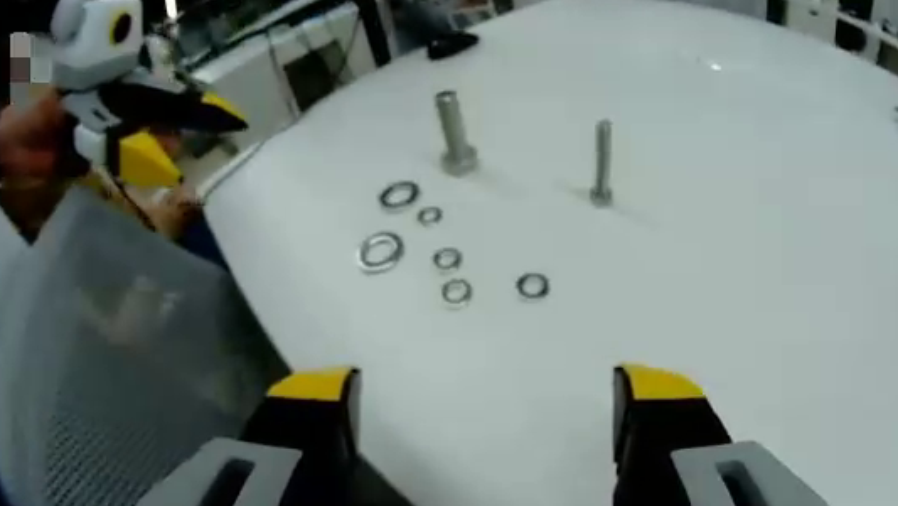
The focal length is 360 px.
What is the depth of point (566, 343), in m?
0.168
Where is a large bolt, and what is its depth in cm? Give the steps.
Location: (455, 132)
Edge pixels: (451, 89), (461, 175)
Span in the image = √((461 - 451)² + (175 - 89)²) = 87 px
Real span ≈ 7.0 cm
Distance from the camera = focal length × real span / span in the image = 360 × 7.0 / 87 = 29.0 cm
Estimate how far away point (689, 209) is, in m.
0.216
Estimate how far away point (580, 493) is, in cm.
11.1
